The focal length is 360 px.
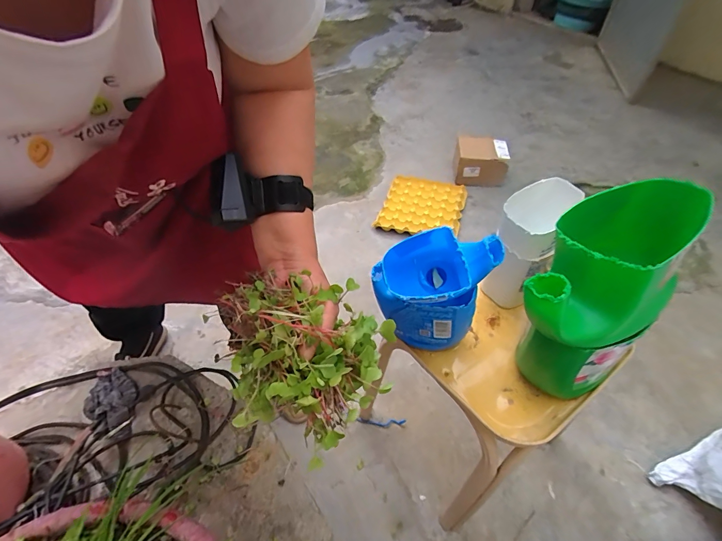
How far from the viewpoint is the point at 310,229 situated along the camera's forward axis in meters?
0.370

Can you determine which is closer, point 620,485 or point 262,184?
point 262,184

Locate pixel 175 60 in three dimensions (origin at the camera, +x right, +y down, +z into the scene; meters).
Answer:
(-0.109, -0.124, 0.215)

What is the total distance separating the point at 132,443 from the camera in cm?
59.6

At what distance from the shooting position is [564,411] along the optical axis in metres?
0.457

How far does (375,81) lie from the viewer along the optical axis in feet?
7.217

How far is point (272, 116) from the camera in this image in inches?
13.85

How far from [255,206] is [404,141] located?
1532mm

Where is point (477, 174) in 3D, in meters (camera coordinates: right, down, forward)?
(0.462, -0.378, 1.433)

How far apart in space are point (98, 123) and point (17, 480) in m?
0.572

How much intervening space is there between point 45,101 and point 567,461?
103.1 centimetres

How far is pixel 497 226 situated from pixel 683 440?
0.730 metres

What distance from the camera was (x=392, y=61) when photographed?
7.926 ft

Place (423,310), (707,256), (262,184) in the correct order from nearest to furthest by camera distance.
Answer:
(262,184) < (423,310) < (707,256)

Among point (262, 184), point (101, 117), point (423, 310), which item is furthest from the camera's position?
point (423, 310)

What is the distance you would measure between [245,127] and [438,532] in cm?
82.7

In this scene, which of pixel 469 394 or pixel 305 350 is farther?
pixel 469 394

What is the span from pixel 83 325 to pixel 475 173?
1.467m

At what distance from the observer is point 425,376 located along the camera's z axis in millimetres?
943

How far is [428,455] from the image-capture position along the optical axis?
0.838 m

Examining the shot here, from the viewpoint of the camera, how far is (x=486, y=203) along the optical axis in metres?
1.330

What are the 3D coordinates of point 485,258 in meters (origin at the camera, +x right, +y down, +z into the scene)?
(0.138, -0.013, 0.404)
